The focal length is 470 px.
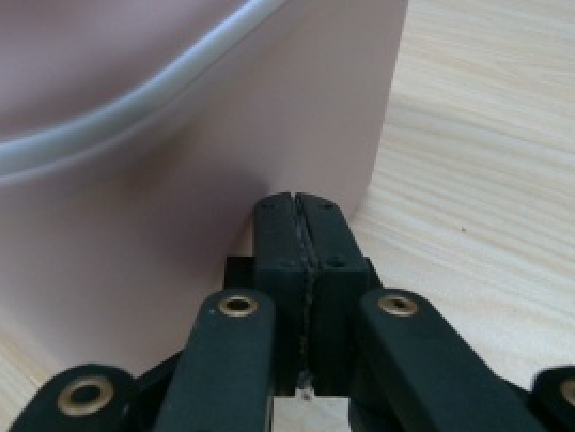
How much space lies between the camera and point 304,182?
0.136 metres

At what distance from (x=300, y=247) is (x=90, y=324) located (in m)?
0.044

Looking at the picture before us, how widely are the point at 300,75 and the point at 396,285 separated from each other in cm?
11.6

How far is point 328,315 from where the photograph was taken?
0.261 ft

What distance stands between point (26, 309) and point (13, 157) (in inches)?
1.54

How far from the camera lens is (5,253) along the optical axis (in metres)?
0.072

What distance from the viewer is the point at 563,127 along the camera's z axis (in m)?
0.249

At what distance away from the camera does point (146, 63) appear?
64mm

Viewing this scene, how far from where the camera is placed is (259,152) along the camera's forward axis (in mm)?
94

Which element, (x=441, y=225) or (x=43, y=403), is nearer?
(x=43, y=403)

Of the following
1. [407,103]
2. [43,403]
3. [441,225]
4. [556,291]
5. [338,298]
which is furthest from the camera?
[407,103]

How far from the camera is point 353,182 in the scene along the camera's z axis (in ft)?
0.610

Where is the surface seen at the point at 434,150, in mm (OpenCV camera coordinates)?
(73, -33, 237)

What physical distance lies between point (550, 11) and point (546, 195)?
0.187m

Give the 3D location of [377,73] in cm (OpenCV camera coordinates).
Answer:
(2.9, -4.6, 15.2)

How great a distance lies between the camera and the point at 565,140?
0.796ft

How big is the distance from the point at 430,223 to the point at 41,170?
17.4 centimetres

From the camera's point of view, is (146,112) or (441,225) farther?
(441,225)

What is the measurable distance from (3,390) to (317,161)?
0.135 metres

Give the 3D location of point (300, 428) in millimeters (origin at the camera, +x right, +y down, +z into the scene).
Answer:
(4, 69, 153)

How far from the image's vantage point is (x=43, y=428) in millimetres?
51

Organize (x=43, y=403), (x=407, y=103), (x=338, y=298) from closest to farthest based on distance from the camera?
(x=43, y=403), (x=338, y=298), (x=407, y=103)
